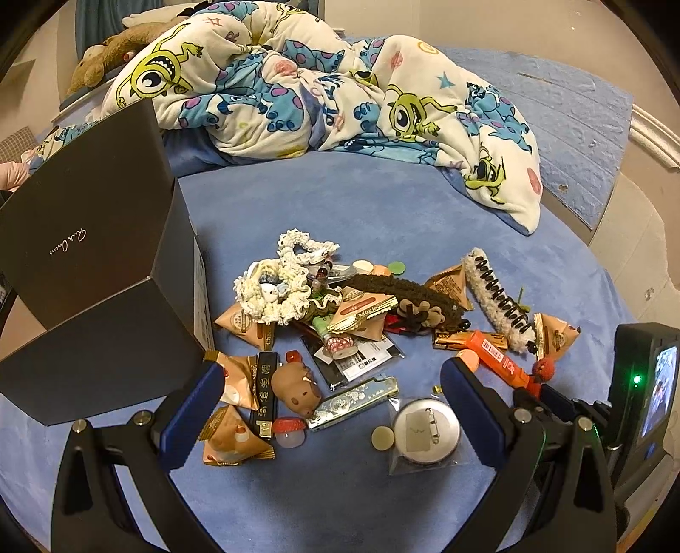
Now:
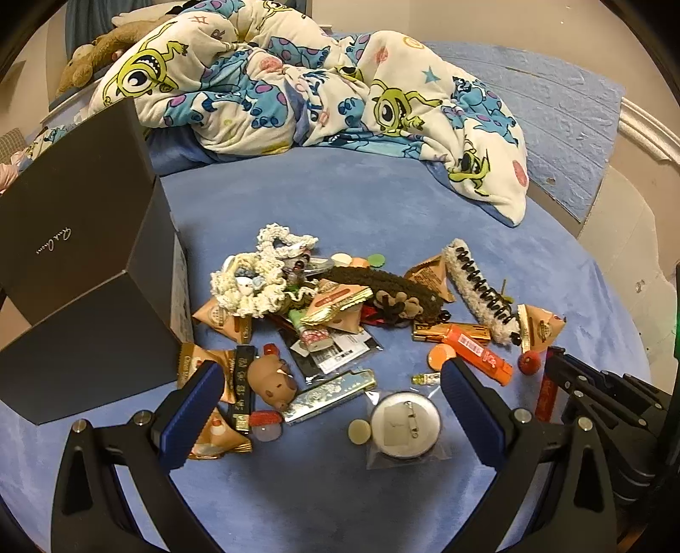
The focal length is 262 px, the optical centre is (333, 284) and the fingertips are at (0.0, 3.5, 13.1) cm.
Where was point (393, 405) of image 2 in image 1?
[415, 411]
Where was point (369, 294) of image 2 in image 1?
[395, 303]
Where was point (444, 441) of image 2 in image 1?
[463, 446]
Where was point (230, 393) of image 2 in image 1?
[253, 399]
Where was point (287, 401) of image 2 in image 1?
[312, 409]
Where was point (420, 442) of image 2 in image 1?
[440, 447]
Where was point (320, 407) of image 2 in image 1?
[343, 414]
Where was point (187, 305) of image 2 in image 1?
[207, 311]
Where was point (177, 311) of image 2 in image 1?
[198, 317]
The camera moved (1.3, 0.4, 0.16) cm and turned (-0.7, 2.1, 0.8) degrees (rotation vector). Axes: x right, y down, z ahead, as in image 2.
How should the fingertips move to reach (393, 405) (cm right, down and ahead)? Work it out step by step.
Same point in image 1: (415, 411)
Lens distortion: too large to triangulate
Depth by eye ≈ 18.4 cm
Right of the camera ≈ 4.7 cm
Down from the camera ≈ 9.4 cm
Offset = (right, down, depth) - fingertips = (4.7, 9.4, 18.4) - (0.0, 3.5, 13.1) = (4.7, 5.9, 5.3) cm
Between the fingers? no
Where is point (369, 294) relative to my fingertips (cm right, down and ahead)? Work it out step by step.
Same point in image 1: (395, 303)
Lens distortion: small
Without the rotation = (395, 303) rotated by (0.7, -2.1, -0.8) degrees = (385, 299)
Disparity in x = 385 - 369 = 16 px
Pixels from centre = 385 - 333 = 52 px
Depth = (focal length × move right - pixels from centre × move ahead) / disparity = (262 × 1.3 - 52 × 0.16) / 16 = (340.6 - 8.32) / 16 = 332.28 / 16 = 20.8 cm
Right of the camera = (x - centre x) × depth / focal length = (369 - 333) × 20.8 / 262 = 2.9 cm
Down from the camera = (y - centre y) × depth / focal length = (294 - 284) × 20.8 / 262 = 0.8 cm
Offset = (right, down, depth) - fingertips = (2.9, 0.8, 20.8) - (0.0, 3.5, 13.1) = (2.9, -2.7, 7.7) cm
Between the fingers? no
